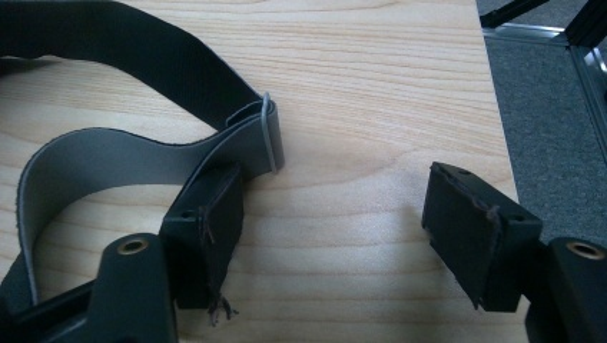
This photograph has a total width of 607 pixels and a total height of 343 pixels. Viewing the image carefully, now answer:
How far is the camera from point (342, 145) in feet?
0.412

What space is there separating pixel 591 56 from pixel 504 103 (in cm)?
40.4

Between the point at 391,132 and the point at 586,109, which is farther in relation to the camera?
the point at 586,109

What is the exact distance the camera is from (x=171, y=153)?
9.4 cm

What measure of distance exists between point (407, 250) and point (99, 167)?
0.102 metres

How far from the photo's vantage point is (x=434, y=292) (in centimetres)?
9.8

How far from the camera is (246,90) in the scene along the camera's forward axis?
11.3 centimetres

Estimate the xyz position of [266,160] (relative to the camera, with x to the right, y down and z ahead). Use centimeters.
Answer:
(-1.3, -0.4, 11.0)

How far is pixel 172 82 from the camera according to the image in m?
0.137

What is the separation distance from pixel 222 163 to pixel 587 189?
1.045 m

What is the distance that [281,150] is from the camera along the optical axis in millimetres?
117

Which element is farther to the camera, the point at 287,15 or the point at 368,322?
the point at 287,15

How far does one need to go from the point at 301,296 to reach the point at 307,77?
95 mm

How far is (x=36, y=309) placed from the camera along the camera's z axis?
0.198 ft

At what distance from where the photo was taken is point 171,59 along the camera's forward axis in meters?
0.136

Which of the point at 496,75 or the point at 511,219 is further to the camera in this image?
the point at 496,75

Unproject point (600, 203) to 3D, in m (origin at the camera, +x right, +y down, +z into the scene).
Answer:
(0.755, 0.083, 0.785)
